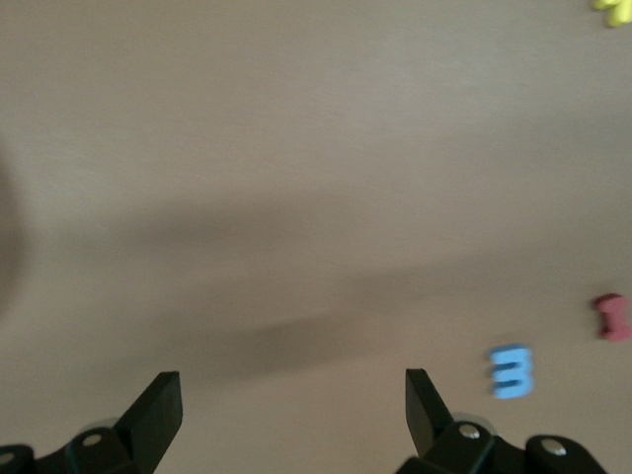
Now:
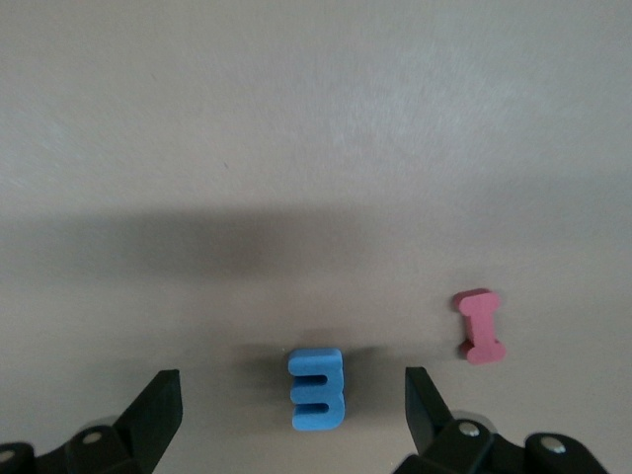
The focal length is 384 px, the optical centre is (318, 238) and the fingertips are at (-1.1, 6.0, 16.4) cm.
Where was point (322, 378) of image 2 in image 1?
[513, 364]
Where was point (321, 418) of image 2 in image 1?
[516, 389]
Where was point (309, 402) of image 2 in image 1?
[509, 380]
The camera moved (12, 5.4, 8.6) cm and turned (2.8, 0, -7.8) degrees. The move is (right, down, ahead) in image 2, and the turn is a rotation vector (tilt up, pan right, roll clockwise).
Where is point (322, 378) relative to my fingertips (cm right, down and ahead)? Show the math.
In image 1: (513, 364)
Lens distortion: small
Without the rotation = (513, 364) rotated by (-2.8, 0, 7.8) degrees = (496, 411)
Parallax in x = 496 - 322 = 174 px
Pixels from centre = 496 - 318 = 178 px
Depth = (focal length * move right - pixels from centre * move ahead) / parallax = (384 * 12 - 178 * 8.6) / 174 = (4608 - 1530.8) / 174 = 3077.2 / 174 = 17.7 cm
Right of the camera = (x - centre x) * depth / focal length = (322 - 318) * 17.7 / 384 = 0.2 cm
Down from the camera = (y - centre y) * depth / focal length = (378 - 238) * 17.7 / 384 = 6.5 cm
Offset = (right, down, depth) - fingertips = (0.2, 6.5, 17.7) - (-1.1, 6.0, 16.4) = (1.3, 0.5, 1.3) cm
Between the fingers? maybe
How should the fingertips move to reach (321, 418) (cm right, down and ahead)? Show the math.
In image 1: (516, 389)
Lens distortion: small
Without the rotation = (516, 389) rotated by (-2.8, 0, 7.8) degrees = (496, 437)
Parallax in x = 496 - 321 = 175 px
Pixels from centre = 496 - 318 = 178 px
Depth = (focal length * move right - pixels from centre * move ahead) / parallax = (384 * 12 - 178 * 8.6) / 175 = (4608 - 1530.8) / 175 = 3077.2 / 175 = 17.6 cm
Right of the camera = (x - centre x) * depth / focal length = (321 - 318) * 17.6 / 384 = 0.1 cm
Down from the camera = (y - centre y) * depth / focal length = (418 - 238) * 17.6 / 384 = 8.3 cm
Offset = (right, down, depth) - fingertips = (0.1, 8.3, 17.6) - (-1.1, 6.0, 16.4) = (1.2, 2.3, 1.2) cm
Between the fingers? no
